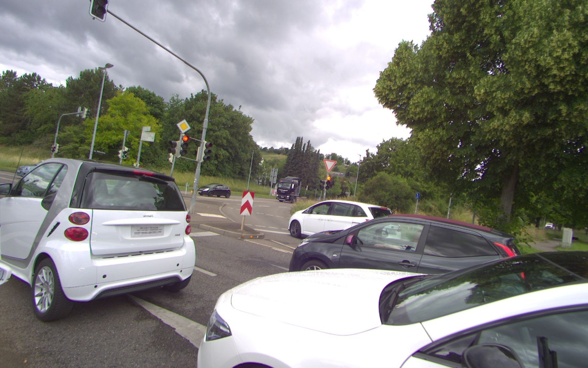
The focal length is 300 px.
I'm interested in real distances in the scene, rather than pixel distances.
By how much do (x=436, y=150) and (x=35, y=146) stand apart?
6629 cm

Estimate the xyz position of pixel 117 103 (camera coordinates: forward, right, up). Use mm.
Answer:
(48397, -28504, 13606)

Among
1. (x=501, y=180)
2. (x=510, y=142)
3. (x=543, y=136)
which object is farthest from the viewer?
(x=501, y=180)

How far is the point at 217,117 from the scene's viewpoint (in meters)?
57.7

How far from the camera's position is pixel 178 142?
5537 centimetres

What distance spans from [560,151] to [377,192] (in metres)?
18.6

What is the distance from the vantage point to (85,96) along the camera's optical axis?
47890 mm

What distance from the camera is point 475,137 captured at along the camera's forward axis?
9448mm

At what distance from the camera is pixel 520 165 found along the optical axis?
865 centimetres

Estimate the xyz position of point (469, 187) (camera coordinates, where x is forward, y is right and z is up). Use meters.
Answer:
(12.15, 6.98, 0.18)

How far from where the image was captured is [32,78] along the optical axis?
5654 cm

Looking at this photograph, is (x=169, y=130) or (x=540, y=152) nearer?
(x=540, y=152)

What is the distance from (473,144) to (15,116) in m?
70.6

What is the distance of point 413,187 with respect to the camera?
104ft

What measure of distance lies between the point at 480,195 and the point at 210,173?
51663mm

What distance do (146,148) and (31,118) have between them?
26.3 meters

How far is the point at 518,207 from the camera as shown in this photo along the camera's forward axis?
12.9 meters

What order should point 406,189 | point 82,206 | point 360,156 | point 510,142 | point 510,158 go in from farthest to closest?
point 360,156, point 406,189, point 510,158, point 510,142, point 82,206

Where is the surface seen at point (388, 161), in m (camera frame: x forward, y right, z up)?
(42.23, 12.99, 4.16)

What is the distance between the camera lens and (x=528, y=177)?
9.48m

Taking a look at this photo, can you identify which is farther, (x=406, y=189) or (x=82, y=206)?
(x=406, y=189)

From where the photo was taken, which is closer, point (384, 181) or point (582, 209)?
point (582, 209)

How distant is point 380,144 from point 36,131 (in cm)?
6255
